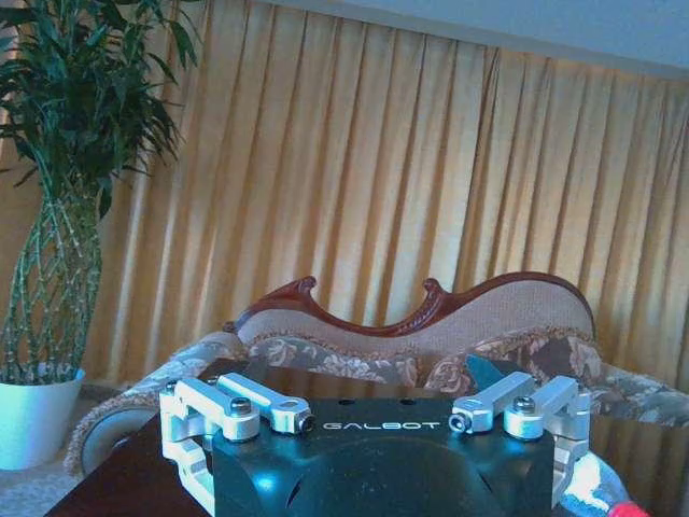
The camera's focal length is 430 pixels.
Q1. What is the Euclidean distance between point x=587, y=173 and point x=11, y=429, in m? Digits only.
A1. 3.14

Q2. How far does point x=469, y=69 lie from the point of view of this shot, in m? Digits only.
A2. 2.47

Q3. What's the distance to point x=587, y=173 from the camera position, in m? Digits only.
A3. 2.55

